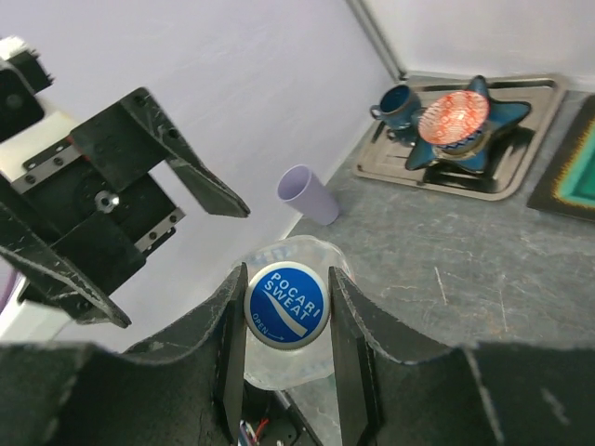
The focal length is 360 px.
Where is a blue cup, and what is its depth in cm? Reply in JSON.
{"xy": [400, 102], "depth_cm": 77.6}
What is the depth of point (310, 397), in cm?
61.7
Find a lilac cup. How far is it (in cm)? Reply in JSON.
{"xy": [300, 190], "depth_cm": 76.1}
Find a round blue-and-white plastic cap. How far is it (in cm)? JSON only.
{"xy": [285, 301], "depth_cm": 12.1}
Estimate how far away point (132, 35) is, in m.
0.609
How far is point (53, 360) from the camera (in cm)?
3.3
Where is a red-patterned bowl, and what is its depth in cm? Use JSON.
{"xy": [451, 123], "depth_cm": 68.4}
